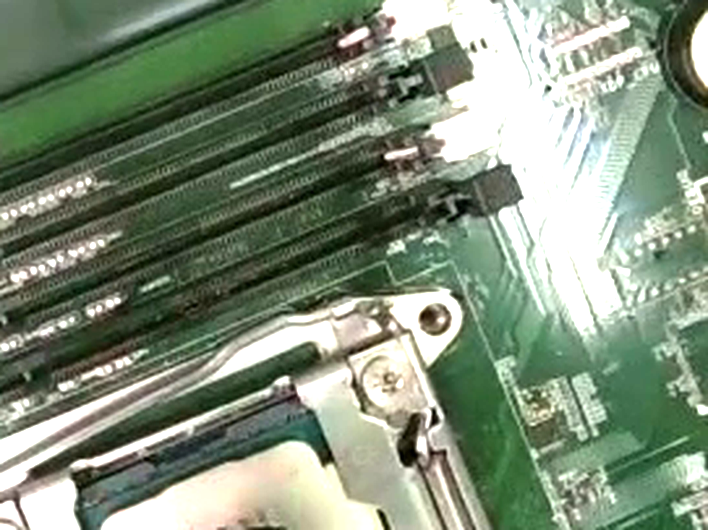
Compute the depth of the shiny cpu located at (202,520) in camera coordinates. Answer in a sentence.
Along the camera's viewing axis, the shiny cpu located at (202,520) is 174 mm out.
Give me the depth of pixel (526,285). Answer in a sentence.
Pixel (526,285) appears at a camera distance of 189 mm.
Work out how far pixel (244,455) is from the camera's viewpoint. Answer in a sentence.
The range from the camera to pixel (244,455) is 175 mm.
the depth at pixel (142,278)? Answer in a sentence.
Pixel (142,278) is at a depth of 173 mm.
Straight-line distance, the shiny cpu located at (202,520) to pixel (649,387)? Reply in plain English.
Straight-line distance, the shiny cpu located at (202,520) to pixel (649,387): 82 mm.
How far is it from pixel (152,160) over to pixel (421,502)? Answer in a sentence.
The distance of pixel (152,160) from pixel (421,502) is about 73 mm.
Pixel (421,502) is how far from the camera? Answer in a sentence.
Pixel (421,502) lies at roughly 183 mm from the camera.
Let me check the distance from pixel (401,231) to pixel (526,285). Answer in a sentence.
Pixel (401,231) and pixel (526,285) are 25 mm apart.
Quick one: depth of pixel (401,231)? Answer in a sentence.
Pixel (401,231) appears at a camera distance of 181 mm.
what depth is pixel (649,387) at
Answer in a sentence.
The distance between the camera and pixel (649,387) comes out to 196 mm.
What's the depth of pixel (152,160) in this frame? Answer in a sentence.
The z-distance from the camera to pixel (152,160) is 171 mm.
